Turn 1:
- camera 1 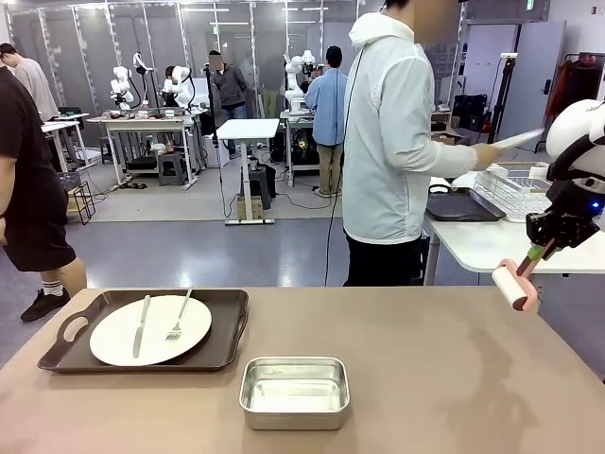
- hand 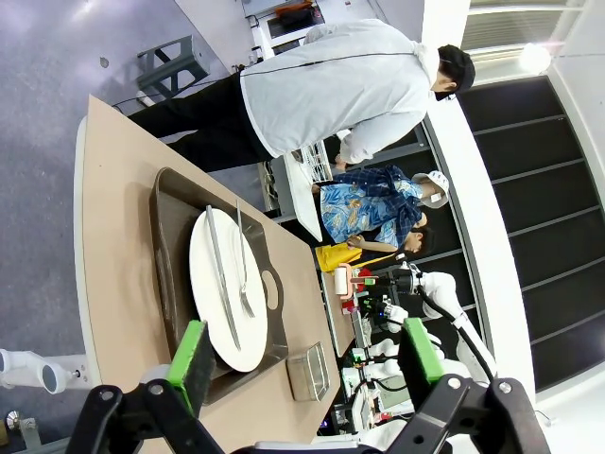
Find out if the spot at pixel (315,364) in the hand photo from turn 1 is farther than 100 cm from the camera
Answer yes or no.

no

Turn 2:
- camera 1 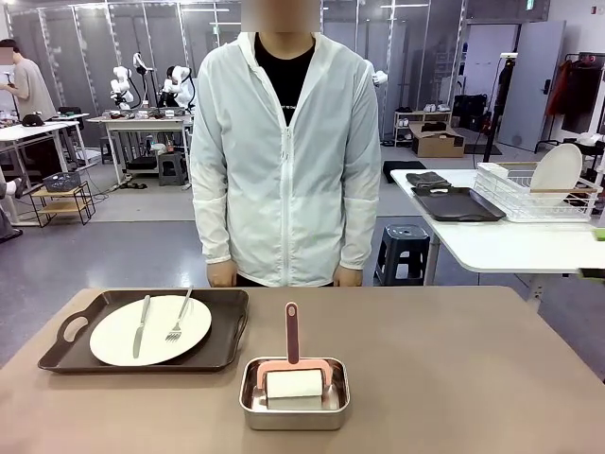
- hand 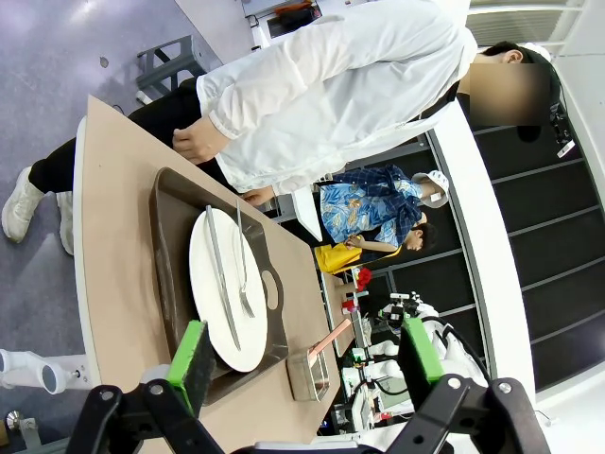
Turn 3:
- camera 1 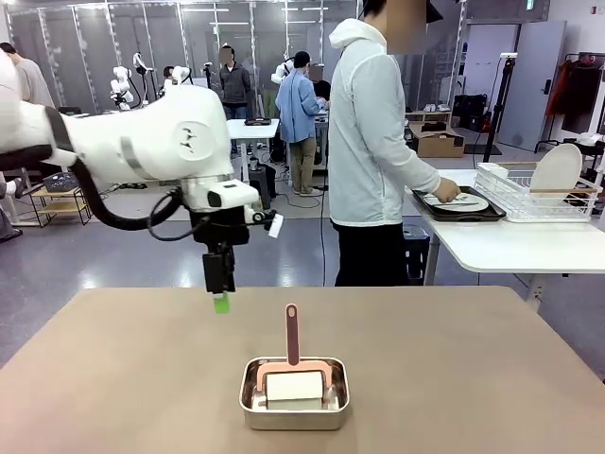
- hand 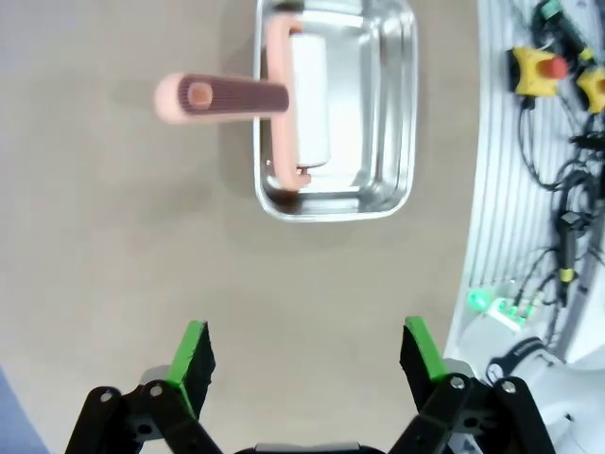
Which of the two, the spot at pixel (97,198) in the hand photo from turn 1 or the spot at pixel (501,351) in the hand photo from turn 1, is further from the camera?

the spot at pixel (501,351) in the hand photo from turn 1

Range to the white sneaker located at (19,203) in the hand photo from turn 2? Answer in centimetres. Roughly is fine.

approximately 86 cm

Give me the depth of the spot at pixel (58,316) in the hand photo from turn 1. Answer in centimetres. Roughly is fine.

approximately 100 cm

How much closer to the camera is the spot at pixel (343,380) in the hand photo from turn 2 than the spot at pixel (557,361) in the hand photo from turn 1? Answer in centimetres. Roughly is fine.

145 cm

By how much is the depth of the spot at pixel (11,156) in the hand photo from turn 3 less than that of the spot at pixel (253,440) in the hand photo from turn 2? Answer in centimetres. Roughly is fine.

23 cm

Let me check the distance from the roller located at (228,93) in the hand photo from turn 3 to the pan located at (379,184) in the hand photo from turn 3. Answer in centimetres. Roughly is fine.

approximately 18 cm

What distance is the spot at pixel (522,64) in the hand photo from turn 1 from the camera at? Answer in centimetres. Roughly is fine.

approximately 397 cm

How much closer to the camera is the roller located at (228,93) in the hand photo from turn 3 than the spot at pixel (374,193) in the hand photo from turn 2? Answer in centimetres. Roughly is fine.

197 cm

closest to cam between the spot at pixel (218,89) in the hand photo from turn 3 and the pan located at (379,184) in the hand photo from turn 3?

the spot at pixel (218,89) in the hand photo from turn 3

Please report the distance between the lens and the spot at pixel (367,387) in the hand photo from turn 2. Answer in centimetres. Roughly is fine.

approximately 256 cm

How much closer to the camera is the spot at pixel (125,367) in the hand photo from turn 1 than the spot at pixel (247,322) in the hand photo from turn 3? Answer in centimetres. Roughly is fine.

6 cm

